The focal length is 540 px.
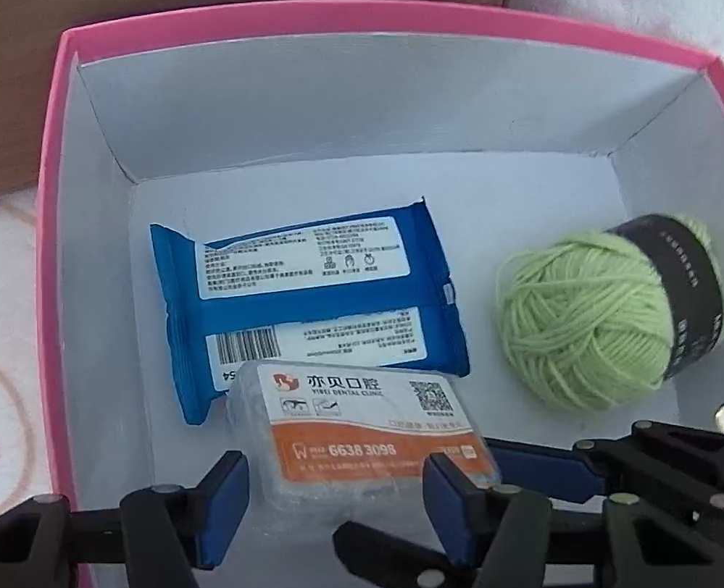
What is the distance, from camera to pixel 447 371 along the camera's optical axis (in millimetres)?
233

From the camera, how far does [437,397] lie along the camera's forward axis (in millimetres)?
180

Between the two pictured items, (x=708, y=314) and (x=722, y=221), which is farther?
(x=722, y=221)

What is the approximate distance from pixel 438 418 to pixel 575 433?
11.6 centimetres

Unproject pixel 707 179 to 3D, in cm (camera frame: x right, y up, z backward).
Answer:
(17.9, 6.3, -23.4)

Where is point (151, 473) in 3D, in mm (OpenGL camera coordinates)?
(-85, -72, -198)

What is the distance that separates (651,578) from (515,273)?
0.599 ft

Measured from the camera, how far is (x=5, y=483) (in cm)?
19.0

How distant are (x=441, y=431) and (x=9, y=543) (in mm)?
130

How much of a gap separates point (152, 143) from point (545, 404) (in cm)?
21.8

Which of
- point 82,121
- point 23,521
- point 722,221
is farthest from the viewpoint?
point 722,221

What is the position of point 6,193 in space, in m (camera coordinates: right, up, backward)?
(-0.177, 0.054, -0.226)

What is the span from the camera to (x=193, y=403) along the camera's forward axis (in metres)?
0.197

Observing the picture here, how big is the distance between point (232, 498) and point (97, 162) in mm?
136

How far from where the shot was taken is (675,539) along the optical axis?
7.4cm

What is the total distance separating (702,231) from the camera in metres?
0.228

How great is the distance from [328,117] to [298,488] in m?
0.160

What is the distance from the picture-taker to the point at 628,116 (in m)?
0.259

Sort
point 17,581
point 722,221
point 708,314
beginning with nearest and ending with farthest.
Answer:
1. point 17,581
2. point 708,314
3. point 722,221

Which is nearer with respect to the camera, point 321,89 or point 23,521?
point 23,521

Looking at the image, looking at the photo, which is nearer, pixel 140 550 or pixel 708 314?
pixel 140 550

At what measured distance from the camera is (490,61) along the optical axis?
20.6 cm

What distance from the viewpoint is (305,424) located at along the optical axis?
150mm
